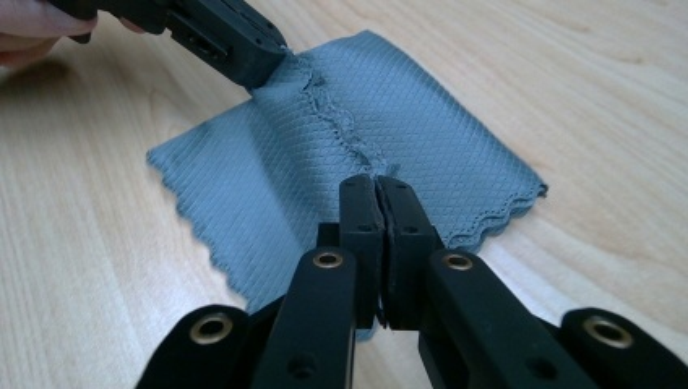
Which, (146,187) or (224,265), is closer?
(224,265)

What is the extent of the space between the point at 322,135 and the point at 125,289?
97 millimetres

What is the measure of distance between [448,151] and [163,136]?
0.135 m

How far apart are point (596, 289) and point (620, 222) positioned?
1.29 inches

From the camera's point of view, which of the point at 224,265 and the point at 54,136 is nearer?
the point at 224,265

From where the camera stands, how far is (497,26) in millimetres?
206

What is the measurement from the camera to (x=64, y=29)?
13.0cm

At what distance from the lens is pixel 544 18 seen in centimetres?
20.8

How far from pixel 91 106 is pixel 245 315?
18.3 cm

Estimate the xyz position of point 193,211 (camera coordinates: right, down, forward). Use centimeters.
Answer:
(-6.3, 0.7, 14.9)

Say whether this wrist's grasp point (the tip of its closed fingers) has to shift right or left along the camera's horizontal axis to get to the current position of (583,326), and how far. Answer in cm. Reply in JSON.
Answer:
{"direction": "right", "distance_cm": 3.0}

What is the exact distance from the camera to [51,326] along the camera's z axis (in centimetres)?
12.9

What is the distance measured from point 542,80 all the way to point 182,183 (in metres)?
0.186

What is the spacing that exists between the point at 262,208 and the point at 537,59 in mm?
167

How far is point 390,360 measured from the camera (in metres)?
0.119

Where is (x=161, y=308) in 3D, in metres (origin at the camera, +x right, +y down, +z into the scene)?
(-0.068, 0.042, 0.131)

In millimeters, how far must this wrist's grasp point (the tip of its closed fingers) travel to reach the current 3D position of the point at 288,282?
38

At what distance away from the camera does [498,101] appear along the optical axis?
0.176 m

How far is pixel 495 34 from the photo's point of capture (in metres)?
0.202

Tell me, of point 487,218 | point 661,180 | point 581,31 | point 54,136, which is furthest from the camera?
point 581,31

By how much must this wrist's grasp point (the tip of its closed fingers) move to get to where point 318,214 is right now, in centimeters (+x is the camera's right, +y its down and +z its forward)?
(-1.8, -0.1, 2.0)

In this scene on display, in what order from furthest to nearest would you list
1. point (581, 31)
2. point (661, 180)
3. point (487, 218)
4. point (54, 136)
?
1. point (581, 31)
2. point (54, 136)
3. point (661, 180)
4. point (487, 218)

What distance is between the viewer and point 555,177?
6.01 inches

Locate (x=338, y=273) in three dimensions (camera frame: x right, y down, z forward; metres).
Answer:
(-0.001, 0.015, 0.066)

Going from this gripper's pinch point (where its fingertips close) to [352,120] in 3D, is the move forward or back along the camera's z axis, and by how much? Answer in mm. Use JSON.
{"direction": "forward", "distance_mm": 22}

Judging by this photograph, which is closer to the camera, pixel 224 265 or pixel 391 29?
pixel 224 265

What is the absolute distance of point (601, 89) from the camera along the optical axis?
0.585 feet
